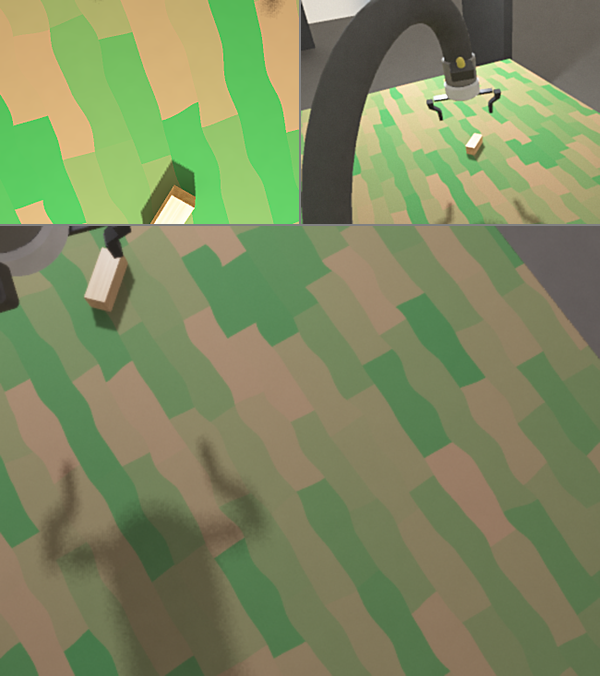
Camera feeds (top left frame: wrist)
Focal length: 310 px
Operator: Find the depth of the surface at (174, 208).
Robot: 25.4 centimeters.
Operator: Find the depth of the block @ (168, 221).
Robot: 25.7 centimeters.
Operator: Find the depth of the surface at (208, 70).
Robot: 25.7 centimeters.
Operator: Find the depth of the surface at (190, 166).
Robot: 27.1 centimeters.
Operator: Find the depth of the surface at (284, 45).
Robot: 24.4 centimeters.
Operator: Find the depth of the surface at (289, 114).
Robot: 25.0 centimeters.
